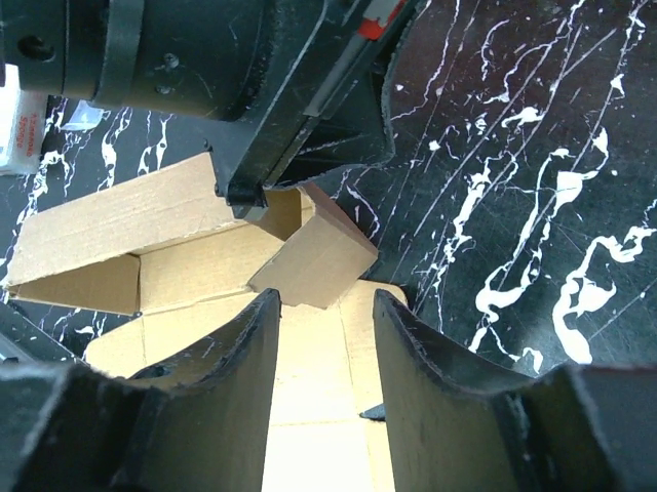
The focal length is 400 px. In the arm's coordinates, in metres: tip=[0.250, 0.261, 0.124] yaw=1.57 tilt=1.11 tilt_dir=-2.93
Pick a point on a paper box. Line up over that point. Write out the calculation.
Paper box: pixel (151, 245)
Spot straight below the gripper: (400, 312)
Gap right in the image: about -0.091 m
Gap up in the image: about 0.030 m
Image right, in the arm's axes = (cos(yaw), sin(yaw)) = (cos(1.57), sin(1.57)) = (0.001, 1.000)
Image up, in the arm's axes = (-sin(yaw), cos(yaw)) = (-1.000, 0.001)
Move = gap right * image right + gap up * image up = -0.091 * (0.001, 1.000) + 0.030 * (-1.000, 0.001) = (-0.030, -0.091) m
Target = tip + move = (0.250, 0.261) + (-0.030, -0.091) = (0.220, 0.170) m
Distance to move = sqrt((-0.030)^2 + (-0.091)^2) = 0.096 m
Lined up already (within 0.02 m)? 0.096 >= 0.02, so no
